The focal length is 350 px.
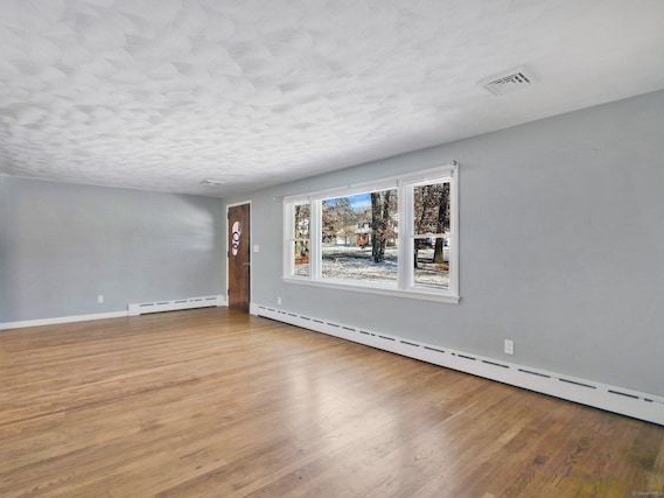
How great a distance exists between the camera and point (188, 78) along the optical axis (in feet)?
7.27

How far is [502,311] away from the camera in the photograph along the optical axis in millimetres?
3249

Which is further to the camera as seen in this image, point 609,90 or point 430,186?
point 430,186

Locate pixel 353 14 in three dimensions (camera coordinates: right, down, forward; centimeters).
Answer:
(10, -111, 165)

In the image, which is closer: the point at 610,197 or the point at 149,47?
the point at 149,47

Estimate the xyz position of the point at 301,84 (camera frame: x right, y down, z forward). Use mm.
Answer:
(-207, -1105, 2325)

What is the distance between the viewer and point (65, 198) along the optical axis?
553 centimetres

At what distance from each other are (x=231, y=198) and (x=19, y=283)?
12.1ft

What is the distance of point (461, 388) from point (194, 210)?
588 centimetres

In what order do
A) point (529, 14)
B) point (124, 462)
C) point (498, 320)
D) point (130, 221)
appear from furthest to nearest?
point (130, 221)
point (498, 320)
point (124, 462)
point (529, 14)

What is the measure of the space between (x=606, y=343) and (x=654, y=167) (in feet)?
4.34

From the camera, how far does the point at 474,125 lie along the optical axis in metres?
3.13

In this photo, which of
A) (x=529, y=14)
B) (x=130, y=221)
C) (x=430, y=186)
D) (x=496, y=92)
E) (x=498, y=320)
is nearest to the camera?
(x=529, y=14)

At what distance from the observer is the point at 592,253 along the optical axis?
278 centimetres

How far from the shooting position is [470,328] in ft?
11.3

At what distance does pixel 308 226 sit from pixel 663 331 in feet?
13.5

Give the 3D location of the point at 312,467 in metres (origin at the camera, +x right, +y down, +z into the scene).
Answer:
(-0.12, 1.24, 1.97)

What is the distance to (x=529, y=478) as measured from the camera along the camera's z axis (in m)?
1.92

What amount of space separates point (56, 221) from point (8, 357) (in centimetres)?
251

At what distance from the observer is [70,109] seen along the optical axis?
104 inches

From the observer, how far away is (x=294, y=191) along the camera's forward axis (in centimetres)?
552

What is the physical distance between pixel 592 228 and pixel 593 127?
0.78 metres

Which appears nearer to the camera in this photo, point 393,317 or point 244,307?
point 393,317
